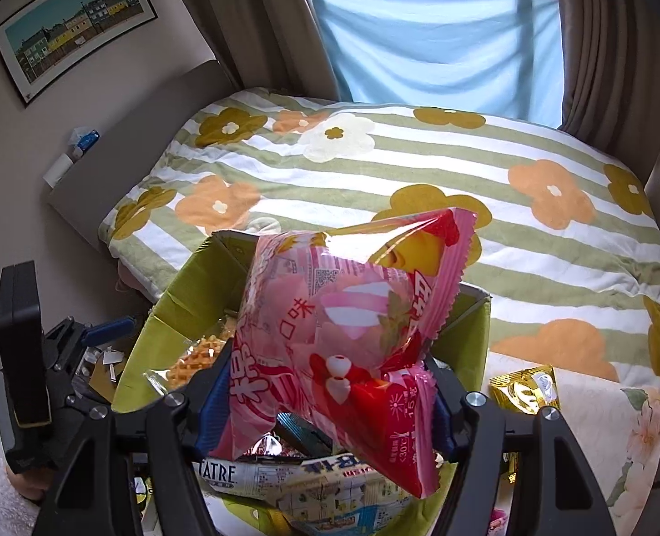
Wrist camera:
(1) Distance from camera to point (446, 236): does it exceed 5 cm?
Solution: Yes.
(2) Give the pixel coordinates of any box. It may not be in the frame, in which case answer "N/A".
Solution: (158, 348)
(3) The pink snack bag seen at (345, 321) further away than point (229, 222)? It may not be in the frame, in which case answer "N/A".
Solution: No.
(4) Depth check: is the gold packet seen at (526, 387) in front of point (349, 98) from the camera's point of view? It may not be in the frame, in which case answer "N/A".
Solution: Yes.
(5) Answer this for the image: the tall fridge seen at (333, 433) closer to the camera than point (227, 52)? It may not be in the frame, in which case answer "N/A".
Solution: N/A
